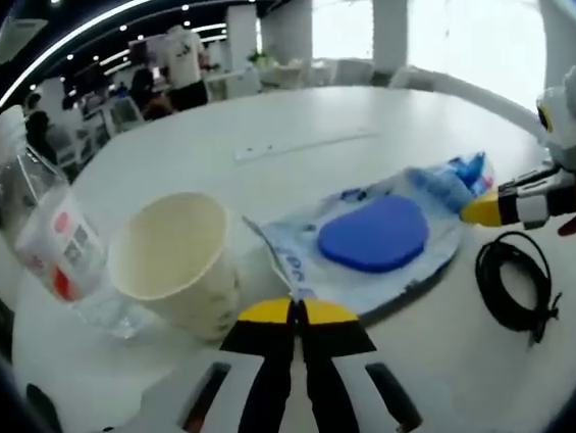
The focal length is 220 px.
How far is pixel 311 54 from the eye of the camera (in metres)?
3.388

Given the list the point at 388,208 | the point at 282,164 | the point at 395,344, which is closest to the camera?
the point at 395,344

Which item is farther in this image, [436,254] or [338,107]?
[338,107]

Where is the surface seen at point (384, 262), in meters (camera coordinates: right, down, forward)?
(0.073, 0.036, 0.150)

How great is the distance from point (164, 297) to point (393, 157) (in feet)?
1.110

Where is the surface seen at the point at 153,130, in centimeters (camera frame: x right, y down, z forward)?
(-43.9, -27.2, 56.2)

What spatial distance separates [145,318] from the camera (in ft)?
0.436

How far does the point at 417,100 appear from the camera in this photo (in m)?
0.738

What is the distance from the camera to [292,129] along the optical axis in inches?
16.18

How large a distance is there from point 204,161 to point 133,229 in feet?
0.813

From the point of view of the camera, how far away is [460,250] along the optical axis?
0.522 feet

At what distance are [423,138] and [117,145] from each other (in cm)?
86.6

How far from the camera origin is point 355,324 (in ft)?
0.268

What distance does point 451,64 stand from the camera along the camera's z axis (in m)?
1.341

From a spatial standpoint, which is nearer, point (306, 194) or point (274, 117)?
point (306, 194)

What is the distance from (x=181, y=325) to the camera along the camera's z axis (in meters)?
0.095

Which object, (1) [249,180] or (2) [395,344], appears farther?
(1) [249,180]

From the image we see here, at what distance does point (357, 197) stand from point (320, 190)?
0.046 metres

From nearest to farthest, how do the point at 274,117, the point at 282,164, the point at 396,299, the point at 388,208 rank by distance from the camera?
the point at 396,299 → the point at 388,208 → the point at 282,164 → the point at 274,117

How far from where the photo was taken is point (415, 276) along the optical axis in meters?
0.140

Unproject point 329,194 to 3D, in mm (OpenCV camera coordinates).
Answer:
(47, -24, 239)

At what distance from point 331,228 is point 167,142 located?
450 mm

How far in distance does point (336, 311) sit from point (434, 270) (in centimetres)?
10.4
